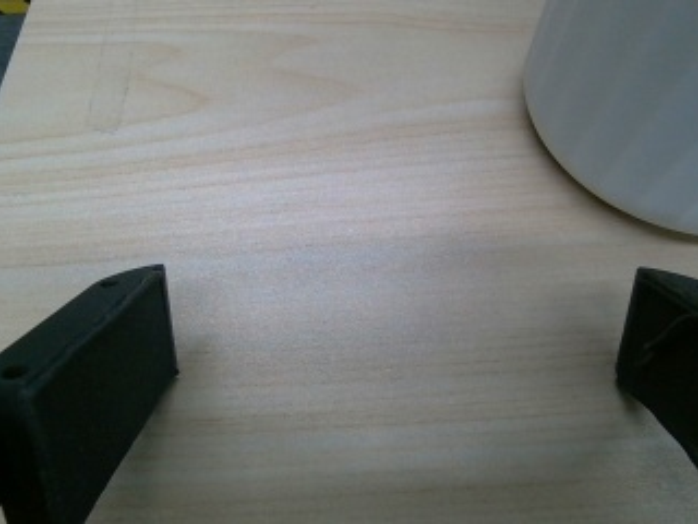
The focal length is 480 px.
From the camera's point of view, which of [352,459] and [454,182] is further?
[454,182]

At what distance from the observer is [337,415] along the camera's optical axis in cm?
9.3

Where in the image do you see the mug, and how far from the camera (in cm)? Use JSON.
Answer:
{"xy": [688, 108], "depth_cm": 8.1}

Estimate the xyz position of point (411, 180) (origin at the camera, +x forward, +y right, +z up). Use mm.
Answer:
(119, 16, 20)

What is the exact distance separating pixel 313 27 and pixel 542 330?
0.365 ft

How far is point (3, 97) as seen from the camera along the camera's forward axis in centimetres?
13.5

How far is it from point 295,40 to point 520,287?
99 millimetres

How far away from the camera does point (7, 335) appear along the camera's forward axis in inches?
4.03

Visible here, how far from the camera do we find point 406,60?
13.8 cm

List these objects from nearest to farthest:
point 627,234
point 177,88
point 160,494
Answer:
point 160,494, point 627,234, point 177,88

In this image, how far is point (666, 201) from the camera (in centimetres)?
9.8

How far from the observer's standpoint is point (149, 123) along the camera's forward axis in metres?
0.129

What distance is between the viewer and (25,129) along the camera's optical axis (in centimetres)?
12.9

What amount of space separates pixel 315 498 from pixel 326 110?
9.5cm

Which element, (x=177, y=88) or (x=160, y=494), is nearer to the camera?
(x=160, y=494)

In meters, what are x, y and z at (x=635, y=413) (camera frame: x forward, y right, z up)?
(0.092, 0.057, -0.030)

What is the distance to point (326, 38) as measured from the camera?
0.143 meters

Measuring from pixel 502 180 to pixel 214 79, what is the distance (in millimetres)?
85
